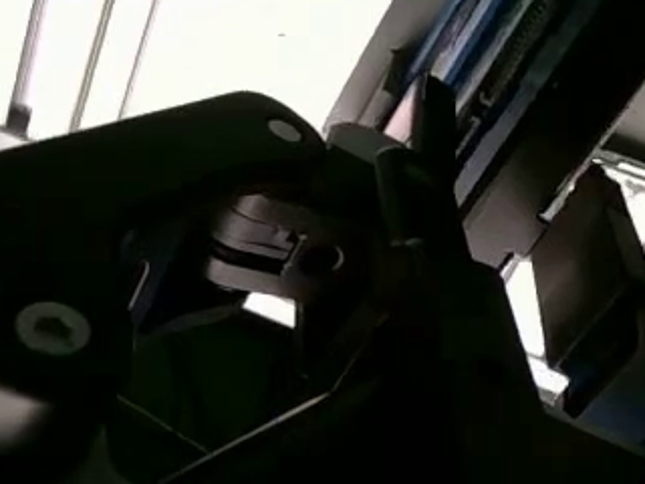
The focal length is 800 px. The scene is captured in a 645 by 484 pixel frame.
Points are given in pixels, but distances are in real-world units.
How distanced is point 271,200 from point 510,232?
0.051 metres

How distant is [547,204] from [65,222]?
0.276 ft

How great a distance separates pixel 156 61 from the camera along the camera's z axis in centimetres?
30.6

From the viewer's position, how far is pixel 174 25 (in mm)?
297

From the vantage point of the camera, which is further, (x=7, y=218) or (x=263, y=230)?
(x=263, y=230)

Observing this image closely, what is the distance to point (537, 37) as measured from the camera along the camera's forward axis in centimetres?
13.0

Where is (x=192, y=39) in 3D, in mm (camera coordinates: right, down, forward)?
(-46, -74, 299)

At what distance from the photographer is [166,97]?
1.028 ft

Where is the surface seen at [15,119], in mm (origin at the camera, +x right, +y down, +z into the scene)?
(-119, -48, 330)

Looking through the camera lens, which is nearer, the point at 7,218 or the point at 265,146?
the point at 7,218

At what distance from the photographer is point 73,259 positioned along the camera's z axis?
81 millimetres

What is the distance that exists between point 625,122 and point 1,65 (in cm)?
23.4

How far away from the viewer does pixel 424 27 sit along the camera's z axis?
0.275 m

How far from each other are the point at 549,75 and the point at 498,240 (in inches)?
1.24

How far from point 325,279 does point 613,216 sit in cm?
5.1

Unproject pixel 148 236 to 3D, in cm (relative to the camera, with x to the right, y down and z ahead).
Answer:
(-1.9, -0.1, 9.3)

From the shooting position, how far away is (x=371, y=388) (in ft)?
0.286

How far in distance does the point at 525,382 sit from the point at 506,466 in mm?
13

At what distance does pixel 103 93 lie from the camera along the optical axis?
317mm

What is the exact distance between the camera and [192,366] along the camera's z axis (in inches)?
54.30
